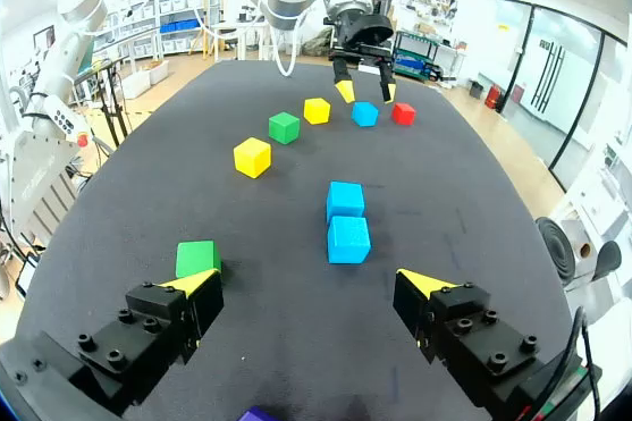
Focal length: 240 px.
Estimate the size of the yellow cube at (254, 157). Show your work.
Actual size ≈ 4.1 cm
Edges: (234, 157), (270, 157)
Size in pixels = 270 - 234 = 36 px
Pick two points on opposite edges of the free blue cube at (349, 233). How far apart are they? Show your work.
Actual size ≈ 3.9 cm
Edges: (349, 217), (349, 262)
Size in pixels = 262 - 217 = 45 px
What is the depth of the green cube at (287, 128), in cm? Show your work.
Actual size ≈ 4.0 cm
Edges: (269, 128), (298, 128)
Size in pixels = 298 - 269 = 29 px
Depth = focal length × actual size / size in pixels = 240 × 4.0 / 29 = 33.1 cm
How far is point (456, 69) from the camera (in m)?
3.596
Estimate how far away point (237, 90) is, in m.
0.443
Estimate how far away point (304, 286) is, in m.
0.183
